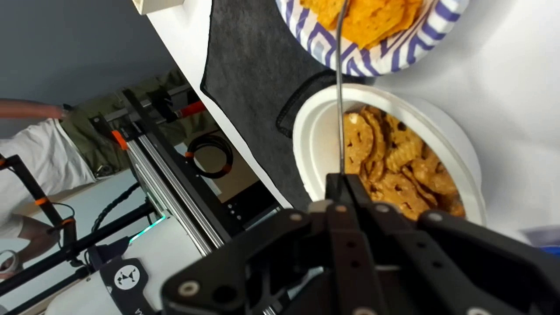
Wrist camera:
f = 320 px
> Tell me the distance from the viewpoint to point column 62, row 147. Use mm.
1720mm.
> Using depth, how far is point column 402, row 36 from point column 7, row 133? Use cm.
223.9cm or so.
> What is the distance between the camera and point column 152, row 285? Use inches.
It's 20.7in away.
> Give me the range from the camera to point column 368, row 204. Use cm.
It's roughly 13.3cm from the lens.
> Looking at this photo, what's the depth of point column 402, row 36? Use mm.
About 189mm.
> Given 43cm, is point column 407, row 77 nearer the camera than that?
yes
